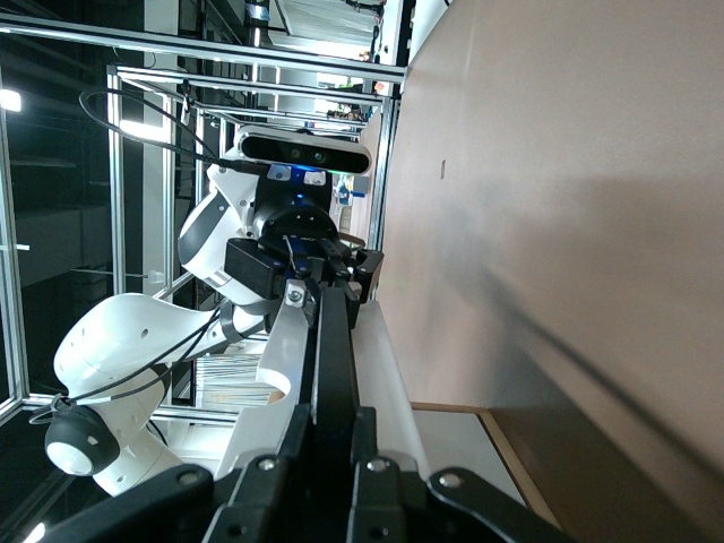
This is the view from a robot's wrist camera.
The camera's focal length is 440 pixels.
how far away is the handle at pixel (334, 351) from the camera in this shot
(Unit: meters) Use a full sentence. The camera sees the handle at pixel (334, 351) at a depth of 0.175 m.
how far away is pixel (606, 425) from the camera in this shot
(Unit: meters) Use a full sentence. The camera sees pixel (606, 425) at a depth of 0.241 m.
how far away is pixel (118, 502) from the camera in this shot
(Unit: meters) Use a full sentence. The camera sees pixel (118, 502) at a depth of 0.102 m.
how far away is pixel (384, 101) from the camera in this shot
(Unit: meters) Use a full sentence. The camera sees pixel (384, 101) at a depth of 1.747 m.
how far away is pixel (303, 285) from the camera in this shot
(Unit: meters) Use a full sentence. The camera sees pixel (303, 285) at a depth of 0.268 m.
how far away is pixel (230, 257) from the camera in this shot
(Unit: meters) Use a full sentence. The camera sees pixel (230, 257) at a depth of 0.310 m.
